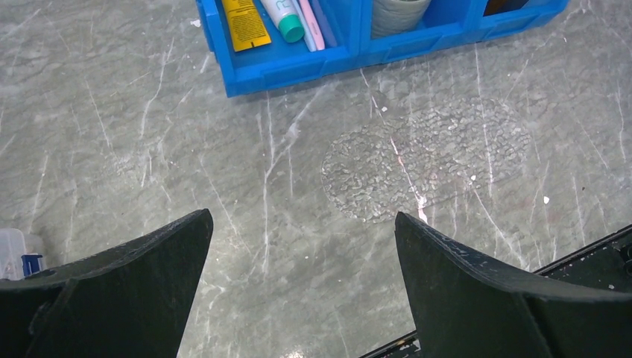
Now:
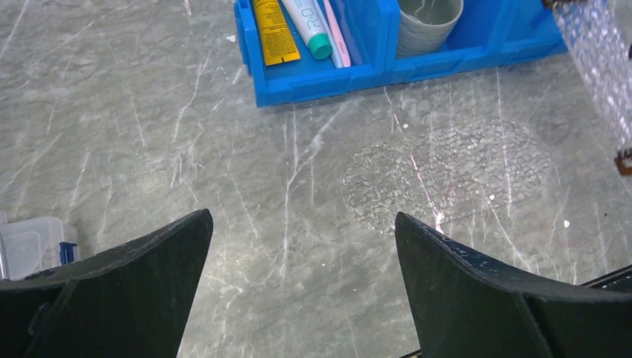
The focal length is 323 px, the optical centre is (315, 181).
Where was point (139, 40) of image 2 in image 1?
[94, 29]
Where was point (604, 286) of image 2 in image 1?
[582, 259]
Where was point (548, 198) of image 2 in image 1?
[528, 176]
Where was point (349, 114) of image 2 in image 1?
[325, 99]
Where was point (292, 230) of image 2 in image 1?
[272, 223]
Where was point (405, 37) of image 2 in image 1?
[380, 16]
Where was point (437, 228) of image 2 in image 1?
[421, 213]
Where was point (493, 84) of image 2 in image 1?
[471, 61]
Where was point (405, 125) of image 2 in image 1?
[383, 108]
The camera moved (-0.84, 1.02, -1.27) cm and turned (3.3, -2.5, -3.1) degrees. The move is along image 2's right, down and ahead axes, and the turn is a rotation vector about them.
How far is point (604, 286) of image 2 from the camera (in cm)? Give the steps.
Match in image 1: (582, 259)
Lens distortion: small
Corrected for the turn = (582, 259) rotated by (-3.3, 2.5, 3.1) degrees = (606, 298)
Disparity in y = 298 - 286 = 12 px
Pixels from centre = 298 - 181 = 117 px
Depth = (focal length × move down - pixels from centre × move ahead) / disparity = (323 × 1.02 - 117 × (-1.27)) / 12 = (329.46 - (-148.59)) / 12 = 478.05 / 12 = 39.8 cm
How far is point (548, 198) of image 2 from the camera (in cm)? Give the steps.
Match in image 1: (528, 176)
Lens distortion: small
Corrected for the turn = (528, 176) rotated by (-3.3, 2.5, 3.1) degrees = (549, 207)
Disparity in y = 207 - 198 = 9 px, too small to triangulate
Estimated depth ≈ 42.2 cm
